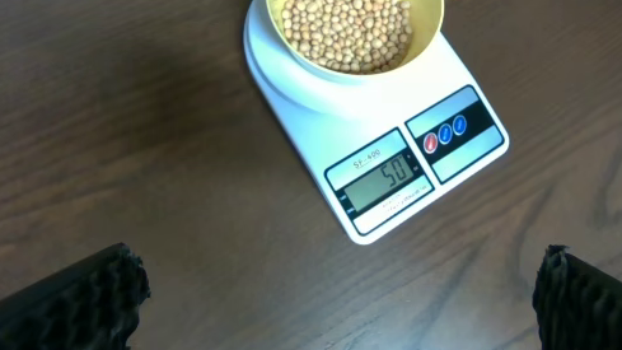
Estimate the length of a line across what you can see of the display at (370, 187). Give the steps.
Actual size ≈ 5.2 cm
Edge pixels: (349, 201), (407, 164)
Size in pixels = √((407 − 349)² + (201 − 164)²) = 69 px
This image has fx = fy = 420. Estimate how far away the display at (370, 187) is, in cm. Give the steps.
Distance = focal length × actual size ÷ size in pixels = 420 × 5.2 ÷ 69 = 31.7 cm
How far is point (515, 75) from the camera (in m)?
0.367
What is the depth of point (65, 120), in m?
0.307
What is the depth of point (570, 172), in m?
0.348
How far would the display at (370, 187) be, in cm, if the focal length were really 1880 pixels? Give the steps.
Distance = focal length × actual size ÷ size in pixels = 1880 × 5.2 ÷ 69 = 141.7 cm
